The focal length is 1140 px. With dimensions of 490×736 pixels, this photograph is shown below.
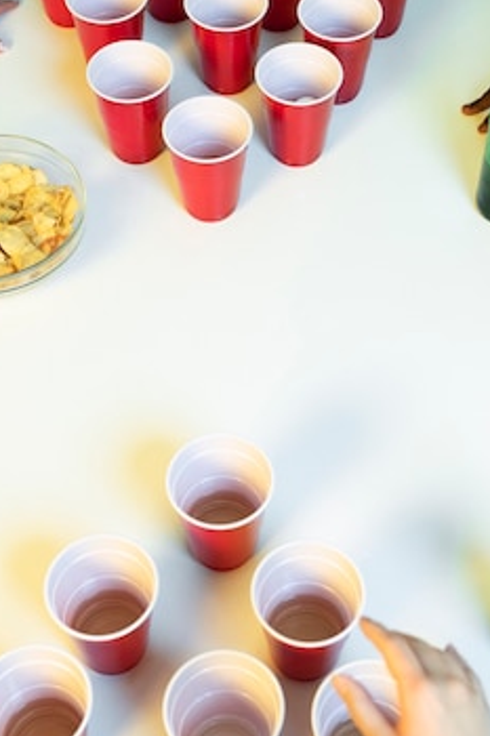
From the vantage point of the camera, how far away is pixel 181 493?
980 mm

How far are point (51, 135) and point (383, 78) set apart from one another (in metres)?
0.39

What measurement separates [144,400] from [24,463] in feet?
0.41

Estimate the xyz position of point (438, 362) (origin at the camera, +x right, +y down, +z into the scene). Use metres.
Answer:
(0.19, -0.01, 1.09)

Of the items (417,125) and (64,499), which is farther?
(417,125)

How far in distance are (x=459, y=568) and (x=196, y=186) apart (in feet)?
1.51

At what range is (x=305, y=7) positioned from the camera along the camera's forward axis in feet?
4.15

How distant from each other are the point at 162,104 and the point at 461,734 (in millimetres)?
737

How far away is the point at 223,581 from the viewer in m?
0.98

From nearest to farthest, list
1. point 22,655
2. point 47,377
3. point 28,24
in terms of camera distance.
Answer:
point 22,655
point 47,377
point 28,24

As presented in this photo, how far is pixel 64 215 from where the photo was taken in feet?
3.85

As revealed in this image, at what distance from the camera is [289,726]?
91cm

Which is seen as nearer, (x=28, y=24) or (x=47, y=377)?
(x=47, y=377)

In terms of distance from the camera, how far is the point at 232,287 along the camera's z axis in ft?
3.77

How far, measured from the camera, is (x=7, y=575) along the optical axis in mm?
974

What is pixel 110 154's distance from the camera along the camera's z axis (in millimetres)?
1261

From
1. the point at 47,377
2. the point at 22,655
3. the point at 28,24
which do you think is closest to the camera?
the point at 22,655

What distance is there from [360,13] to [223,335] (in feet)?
1.41

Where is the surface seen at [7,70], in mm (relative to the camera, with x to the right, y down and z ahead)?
(-282, -353, 1333)

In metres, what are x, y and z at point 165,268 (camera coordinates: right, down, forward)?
(-0.08, -0.10, 1.17)

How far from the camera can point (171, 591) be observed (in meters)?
0.97

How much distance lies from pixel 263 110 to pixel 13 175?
28 cm
